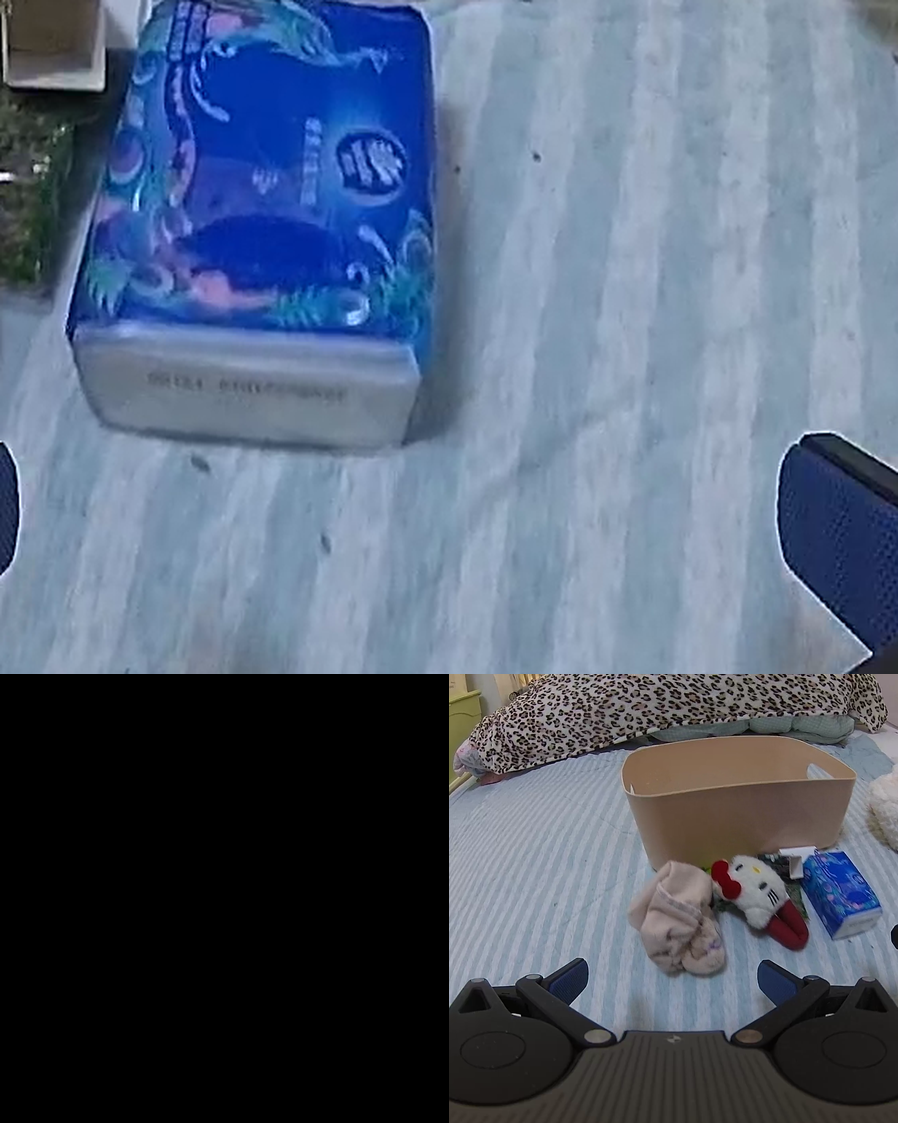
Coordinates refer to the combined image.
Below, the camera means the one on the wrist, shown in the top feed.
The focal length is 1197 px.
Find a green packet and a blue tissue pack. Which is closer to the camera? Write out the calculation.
Green packet: at (8, 192), depth ≈ 26.4 cm
Blue tissue pack: at (264, 216), depth ≈ 23.8 cm
Compare the depths: 23.8 < 26.4
Closer to the camera: blue tissue pack
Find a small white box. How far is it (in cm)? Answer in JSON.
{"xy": [56, 32], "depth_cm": 26.5}
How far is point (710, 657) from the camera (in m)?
0.22
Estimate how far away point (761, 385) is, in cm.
25.6
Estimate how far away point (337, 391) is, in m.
0.23
